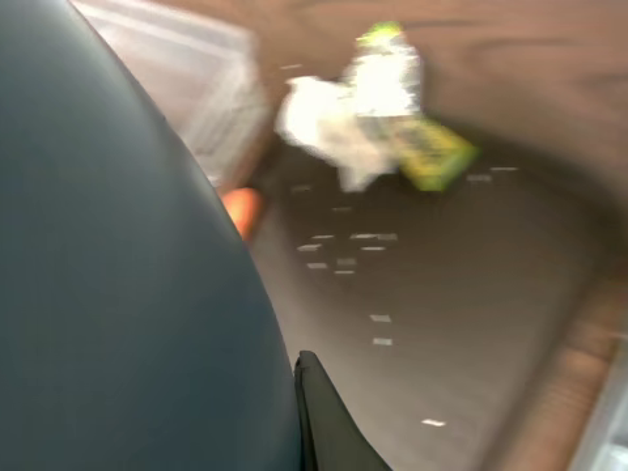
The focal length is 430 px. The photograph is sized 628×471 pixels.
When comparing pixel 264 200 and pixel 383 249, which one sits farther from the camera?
pixel 264 200

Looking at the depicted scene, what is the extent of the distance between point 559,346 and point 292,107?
0.993 ft

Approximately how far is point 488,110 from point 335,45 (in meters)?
0.174

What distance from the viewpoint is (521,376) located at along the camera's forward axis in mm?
331

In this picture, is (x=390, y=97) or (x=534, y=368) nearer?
(x=534, y=368)

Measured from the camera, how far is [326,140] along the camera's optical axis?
0.410 m

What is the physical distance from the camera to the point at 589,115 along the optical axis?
0.392 meters

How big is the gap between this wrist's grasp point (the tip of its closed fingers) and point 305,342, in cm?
27.3

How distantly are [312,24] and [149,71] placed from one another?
199 mm

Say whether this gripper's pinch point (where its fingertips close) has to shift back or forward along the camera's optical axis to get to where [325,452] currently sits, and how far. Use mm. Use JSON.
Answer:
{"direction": "back", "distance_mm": 30}

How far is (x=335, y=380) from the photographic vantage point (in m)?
0.349

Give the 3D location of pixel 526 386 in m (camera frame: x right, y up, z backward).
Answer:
(0.155, -0.111, -0.328)

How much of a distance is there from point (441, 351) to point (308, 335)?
106 millimetres

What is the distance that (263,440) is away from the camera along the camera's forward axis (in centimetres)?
6.2

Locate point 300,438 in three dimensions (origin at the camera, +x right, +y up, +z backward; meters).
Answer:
(-0.002, -0.033, -0.069)

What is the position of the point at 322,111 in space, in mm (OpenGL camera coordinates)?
(7, 118, -408)

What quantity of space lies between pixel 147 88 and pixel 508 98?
38.7 centimetres

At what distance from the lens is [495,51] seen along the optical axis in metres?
0.428

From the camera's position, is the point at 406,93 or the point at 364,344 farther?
the point at 406,93

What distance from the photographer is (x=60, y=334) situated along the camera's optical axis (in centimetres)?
5.0

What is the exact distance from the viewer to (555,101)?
15.82 inches

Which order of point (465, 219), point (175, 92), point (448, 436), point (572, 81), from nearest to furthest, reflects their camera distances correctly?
point (448, 436) < point (465, 219) < point (572, 81) < point (175, 92)

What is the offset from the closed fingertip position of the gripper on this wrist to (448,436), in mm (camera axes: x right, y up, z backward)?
(108, -114, -230)

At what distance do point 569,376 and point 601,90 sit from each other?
9.80 inches

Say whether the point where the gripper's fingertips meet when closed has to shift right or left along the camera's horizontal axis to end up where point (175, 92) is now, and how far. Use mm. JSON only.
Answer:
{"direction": "left", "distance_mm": 149}

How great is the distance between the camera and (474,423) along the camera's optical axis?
0.325m

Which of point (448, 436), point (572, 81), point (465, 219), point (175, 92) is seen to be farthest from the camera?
point (175, 92)
